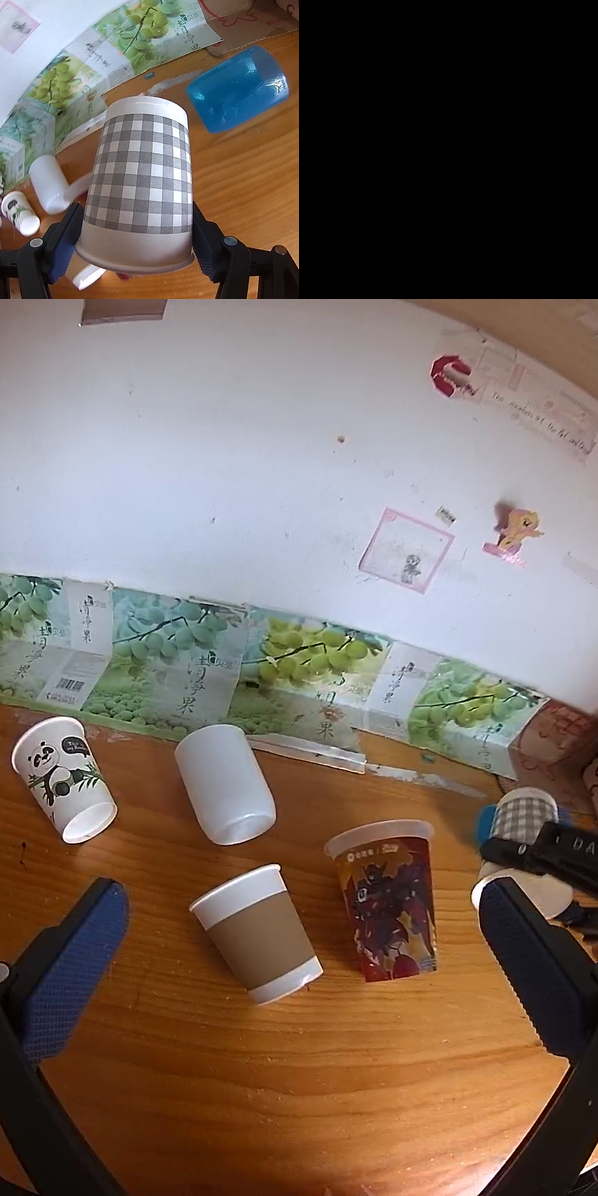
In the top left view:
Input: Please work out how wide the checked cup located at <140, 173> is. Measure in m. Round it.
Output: I'd say 0.05m.
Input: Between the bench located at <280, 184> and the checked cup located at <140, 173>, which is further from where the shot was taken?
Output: Farther: the bench
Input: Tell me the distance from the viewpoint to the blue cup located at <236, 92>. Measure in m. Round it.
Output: The depth is 0.15m.
